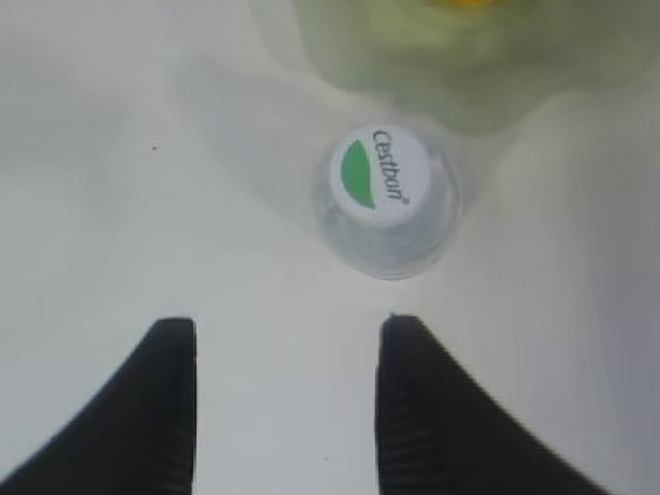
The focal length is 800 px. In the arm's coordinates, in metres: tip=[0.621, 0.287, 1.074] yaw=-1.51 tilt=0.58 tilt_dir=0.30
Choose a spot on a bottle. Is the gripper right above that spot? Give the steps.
Bottle: at (387, 190)
Spot straight below the gripper: (363, 340)
Error right in the picture ≈ 0.015 m
Error up in the picture ≈ 0.047 m
Picture right, in the arm's axes = (cos(yaw), sin(yaw)) = (cos(-1.51), sin(-1.51)) = (0.061, -0.998)
Picture up, in the arm's axes = (-sin(yaw), cos(yaw)) = (0.998, 0.061)
Move = error right * picture right + error up * picture up = 0.015 * (0.061, -0.998) + 0.047 * (0.998, 0.061) = (0.048, -0.012) m
New position = tip + move = (0.621, 0.287) + (0.048, -0.012) = (0.669, 0.275) m
Length of the move = sqrt(0.048^2 + (-0.012)^2) = 0.049 m
Lined up (within 0.02 m)? 0.049 >= 0.02, so no
